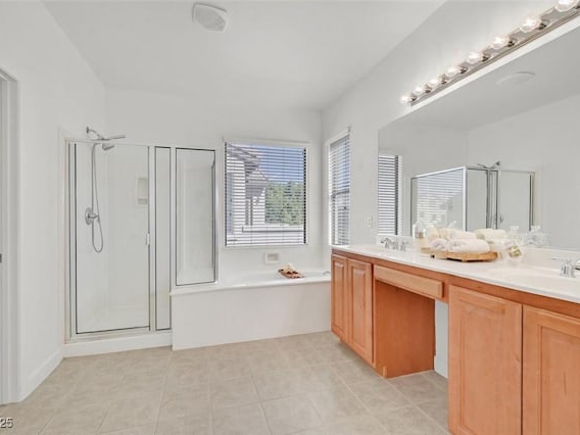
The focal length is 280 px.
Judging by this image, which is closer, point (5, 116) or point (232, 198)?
point (5, 116)

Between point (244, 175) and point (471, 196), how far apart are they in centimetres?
261

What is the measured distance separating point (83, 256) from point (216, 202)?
1.37 m

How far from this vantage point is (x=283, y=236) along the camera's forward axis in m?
3.91

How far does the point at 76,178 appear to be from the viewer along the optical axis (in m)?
2.56

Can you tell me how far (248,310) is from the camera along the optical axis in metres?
2.71

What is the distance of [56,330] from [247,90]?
3.00 metres

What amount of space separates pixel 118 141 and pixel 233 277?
2151 mm

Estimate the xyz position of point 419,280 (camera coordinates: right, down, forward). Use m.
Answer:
(0.74, 0.36, 1.64)

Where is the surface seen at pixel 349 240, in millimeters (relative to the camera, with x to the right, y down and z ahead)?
(678, 263, 3237)

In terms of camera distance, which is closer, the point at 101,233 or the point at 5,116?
the point at 5,116

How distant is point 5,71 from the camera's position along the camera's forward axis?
164 cm

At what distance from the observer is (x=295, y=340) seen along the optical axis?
8.86 feet

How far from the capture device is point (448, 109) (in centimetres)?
203

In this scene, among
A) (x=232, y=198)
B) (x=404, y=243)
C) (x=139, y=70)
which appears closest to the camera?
(x=404, y=243)

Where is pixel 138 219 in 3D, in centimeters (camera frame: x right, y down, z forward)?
(-154, 2, 281)

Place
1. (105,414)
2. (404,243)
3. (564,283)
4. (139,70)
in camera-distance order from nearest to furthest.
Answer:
1. (564,283)
2. (105,414)
3. (404,243)
4. (139,70)

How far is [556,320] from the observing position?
1.00 meters

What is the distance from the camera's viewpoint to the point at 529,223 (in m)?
1.57

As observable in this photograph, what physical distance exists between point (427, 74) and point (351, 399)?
2.39 meters

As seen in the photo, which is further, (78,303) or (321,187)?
(321,187)

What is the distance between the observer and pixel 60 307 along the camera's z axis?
2268 mm

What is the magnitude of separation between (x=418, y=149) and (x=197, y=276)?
2369 millimetres
